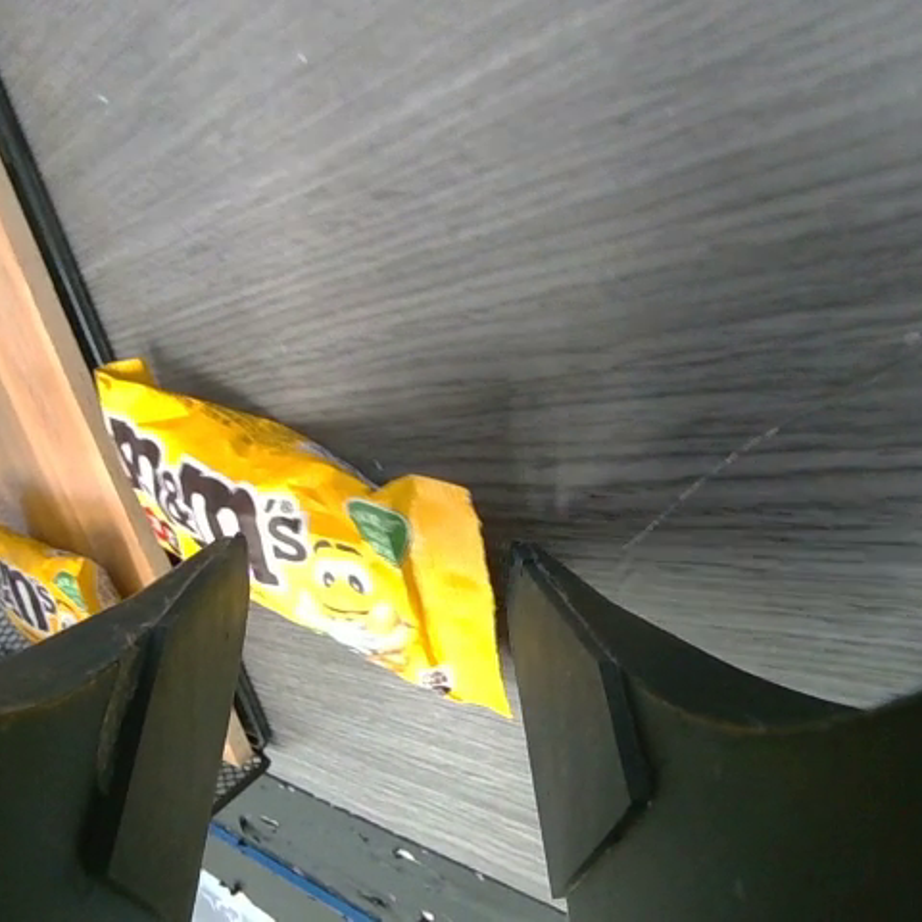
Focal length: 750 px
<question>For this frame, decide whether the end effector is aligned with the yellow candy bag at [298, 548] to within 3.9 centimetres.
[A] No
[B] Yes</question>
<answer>B</answer>
